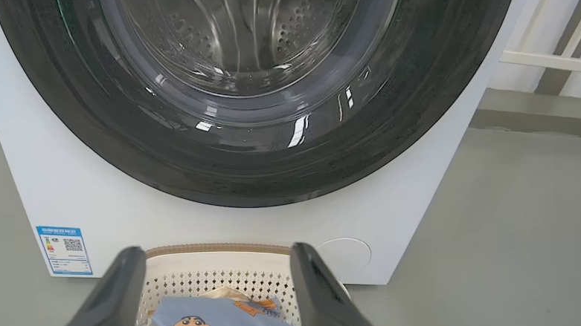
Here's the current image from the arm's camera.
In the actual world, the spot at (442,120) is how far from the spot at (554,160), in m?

Approximately 0.984 m.

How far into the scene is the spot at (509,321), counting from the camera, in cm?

Approximately 66.4 cm.

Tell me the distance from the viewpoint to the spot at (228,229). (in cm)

Approximately 52.7 cm.

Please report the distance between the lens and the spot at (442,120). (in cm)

Approximately 48.3 cm.

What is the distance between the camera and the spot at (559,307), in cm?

Approximately 71.5 cm.

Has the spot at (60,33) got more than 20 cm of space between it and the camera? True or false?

True.

